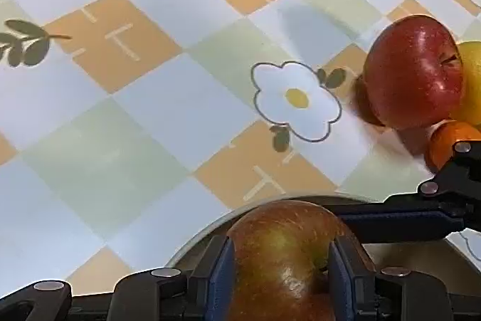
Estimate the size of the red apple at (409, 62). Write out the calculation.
Actual size ~ 6.1 cm
Endpoints: (400, 20), (424, 126)
Size in pixels = sqrt((424 - 400)**2 + (126 - 20)**2) = 109 px
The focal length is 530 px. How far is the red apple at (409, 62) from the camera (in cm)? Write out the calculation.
Depth = focal length * actual size / size in pixels = 530 * 6.1 / 109 = 29.7 cm
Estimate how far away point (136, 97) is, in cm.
25.1
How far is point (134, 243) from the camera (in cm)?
20.9
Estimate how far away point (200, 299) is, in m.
0.11
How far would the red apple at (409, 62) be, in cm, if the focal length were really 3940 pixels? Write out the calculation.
Depth = focal length * actual size / size in pixels = 3940 * 6.1 / 109 = 220.5 cm
